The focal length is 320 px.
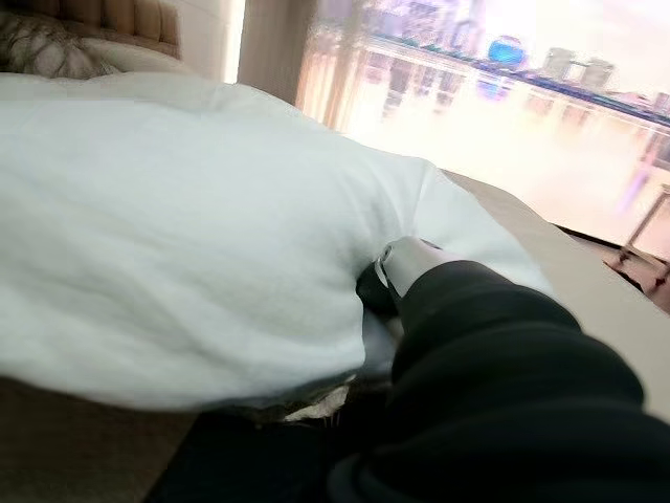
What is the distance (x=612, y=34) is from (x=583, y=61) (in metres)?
0.20

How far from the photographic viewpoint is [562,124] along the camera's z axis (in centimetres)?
240.9

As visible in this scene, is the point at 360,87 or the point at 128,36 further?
the point at 360,87

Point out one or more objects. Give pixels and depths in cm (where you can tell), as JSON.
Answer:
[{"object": "duvet", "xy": [179, 261]}, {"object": "padded headboard", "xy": [116, 19], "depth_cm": 146.3}, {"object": "bright window", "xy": [501, 94]}]

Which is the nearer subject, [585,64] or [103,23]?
[103,23]

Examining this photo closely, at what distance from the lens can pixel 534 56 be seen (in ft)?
7.29

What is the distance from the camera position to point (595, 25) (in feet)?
6.73

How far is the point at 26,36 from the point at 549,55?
2.76 metres

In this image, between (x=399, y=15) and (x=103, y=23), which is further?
(x=399, y=15)

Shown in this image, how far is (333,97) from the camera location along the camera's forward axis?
273.8 centimetres

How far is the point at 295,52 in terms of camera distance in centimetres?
256.3

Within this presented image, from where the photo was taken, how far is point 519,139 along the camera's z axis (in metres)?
2.54

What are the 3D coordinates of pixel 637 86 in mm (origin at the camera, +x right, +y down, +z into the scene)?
(2032, -1117, 2156)

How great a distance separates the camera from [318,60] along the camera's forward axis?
8.446 feet

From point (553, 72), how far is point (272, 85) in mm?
2112

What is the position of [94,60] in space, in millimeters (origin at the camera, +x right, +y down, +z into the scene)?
(-780, -634, 1064)

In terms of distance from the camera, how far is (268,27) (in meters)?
2.49

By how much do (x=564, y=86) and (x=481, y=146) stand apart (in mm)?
628
